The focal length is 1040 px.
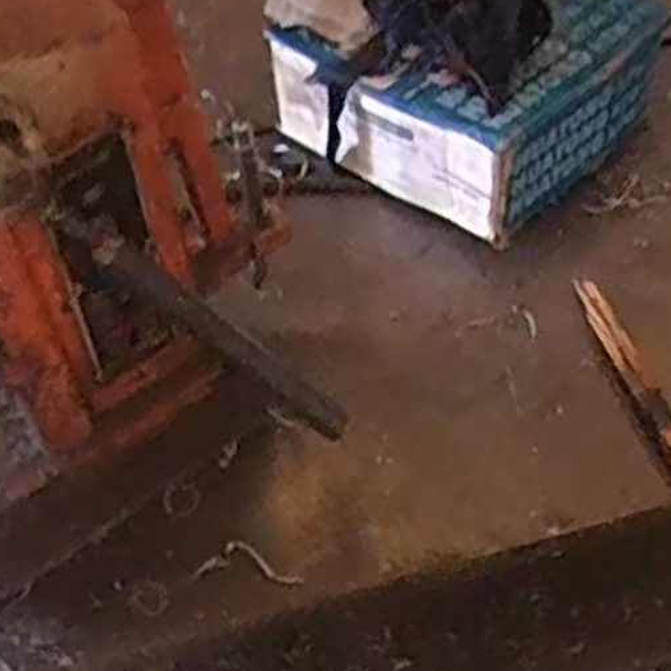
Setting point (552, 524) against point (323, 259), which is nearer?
point (552, 524)

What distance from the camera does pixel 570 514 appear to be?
2.411ft

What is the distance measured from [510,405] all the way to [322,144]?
314 mm

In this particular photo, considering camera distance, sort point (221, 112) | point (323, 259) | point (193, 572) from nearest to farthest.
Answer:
point (193, 572)
point (323, 259)
point (221, 112)

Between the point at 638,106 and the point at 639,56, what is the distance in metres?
0.052

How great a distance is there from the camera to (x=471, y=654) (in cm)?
105.9

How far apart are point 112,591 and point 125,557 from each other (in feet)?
0.084

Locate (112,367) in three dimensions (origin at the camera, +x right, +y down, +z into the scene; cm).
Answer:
(-14.8, 2.1, 69.1)

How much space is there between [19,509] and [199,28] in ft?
2.013

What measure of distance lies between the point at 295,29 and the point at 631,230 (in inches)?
13.38

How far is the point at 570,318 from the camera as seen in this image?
0.839 m

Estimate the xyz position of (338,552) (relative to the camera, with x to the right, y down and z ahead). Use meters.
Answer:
(0.002, 0.153, 0.727)

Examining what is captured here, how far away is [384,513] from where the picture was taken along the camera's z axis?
74.6 centimetres

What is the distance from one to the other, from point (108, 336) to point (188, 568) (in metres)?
0.177

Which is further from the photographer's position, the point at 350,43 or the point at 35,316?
the point at 350,43

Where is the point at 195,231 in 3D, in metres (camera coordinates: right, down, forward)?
(-0.097, -0.072, 0.722)

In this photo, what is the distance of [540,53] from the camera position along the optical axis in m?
0.857

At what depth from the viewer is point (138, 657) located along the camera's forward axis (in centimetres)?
71.5

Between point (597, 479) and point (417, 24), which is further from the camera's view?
point (417, 24)

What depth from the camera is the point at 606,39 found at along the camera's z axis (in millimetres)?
866

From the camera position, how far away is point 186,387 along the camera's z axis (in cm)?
77.0

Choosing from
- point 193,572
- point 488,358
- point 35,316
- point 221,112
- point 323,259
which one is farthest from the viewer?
point 221,112

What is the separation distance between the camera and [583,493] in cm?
74.5
